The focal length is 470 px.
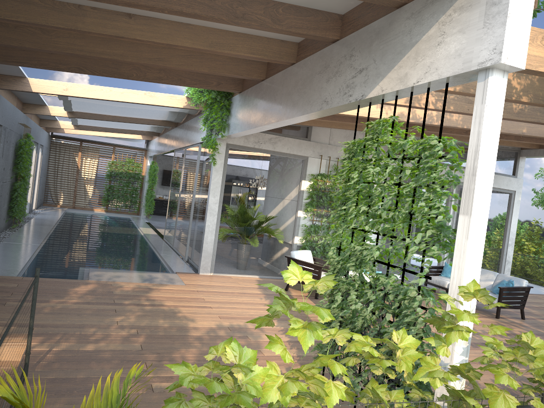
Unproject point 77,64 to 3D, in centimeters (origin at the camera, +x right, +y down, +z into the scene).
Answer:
(-293, -210, 710)

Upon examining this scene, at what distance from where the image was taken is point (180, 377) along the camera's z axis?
1.66m

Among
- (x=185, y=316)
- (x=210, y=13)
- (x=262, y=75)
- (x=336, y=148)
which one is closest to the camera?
(x=210, y=13)

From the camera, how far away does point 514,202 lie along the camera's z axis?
477 inches

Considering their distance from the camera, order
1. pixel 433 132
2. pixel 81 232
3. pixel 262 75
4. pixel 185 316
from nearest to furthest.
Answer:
pixel 185 316, pixel 262 75, pixel 433 132, pixel 81 232

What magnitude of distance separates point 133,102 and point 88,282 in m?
4.20

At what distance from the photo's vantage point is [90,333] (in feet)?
16.9

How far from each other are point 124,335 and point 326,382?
3.74 metres

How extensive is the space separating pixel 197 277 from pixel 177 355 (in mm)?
4174

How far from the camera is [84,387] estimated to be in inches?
152

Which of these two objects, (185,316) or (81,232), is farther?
(81,232)

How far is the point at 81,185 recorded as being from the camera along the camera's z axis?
69.0 ft

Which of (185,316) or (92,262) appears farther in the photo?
(92,262)

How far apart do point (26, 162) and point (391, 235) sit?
1140cm

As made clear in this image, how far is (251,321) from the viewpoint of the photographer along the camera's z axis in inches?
77.4

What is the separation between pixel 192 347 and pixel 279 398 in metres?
3.54

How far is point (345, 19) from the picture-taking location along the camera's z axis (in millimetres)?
4745

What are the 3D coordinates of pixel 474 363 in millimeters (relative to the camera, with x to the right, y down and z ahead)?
(2519, 1982, 5870)

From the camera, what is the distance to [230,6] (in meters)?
4.40

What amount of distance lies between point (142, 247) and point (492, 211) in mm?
9077

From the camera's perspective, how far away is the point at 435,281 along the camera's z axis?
10.4m

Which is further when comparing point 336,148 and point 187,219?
point 187,219

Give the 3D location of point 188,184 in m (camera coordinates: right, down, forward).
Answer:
(-2.03, -0.49, 11.50)
